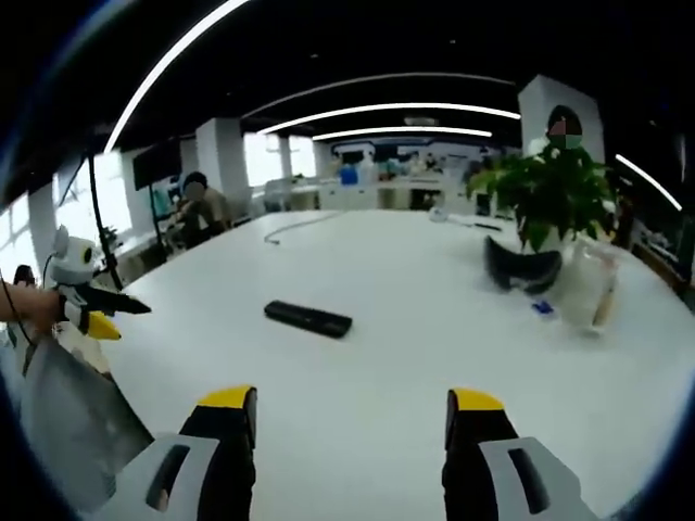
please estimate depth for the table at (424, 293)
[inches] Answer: ~16 in
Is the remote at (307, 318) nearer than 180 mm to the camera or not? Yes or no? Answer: No
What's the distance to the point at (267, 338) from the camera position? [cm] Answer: ~32 cm
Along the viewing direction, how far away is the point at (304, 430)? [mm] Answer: ~188 mm
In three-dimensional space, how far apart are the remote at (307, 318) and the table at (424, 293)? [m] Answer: ~0.21 m
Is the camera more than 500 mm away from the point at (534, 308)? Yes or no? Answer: No
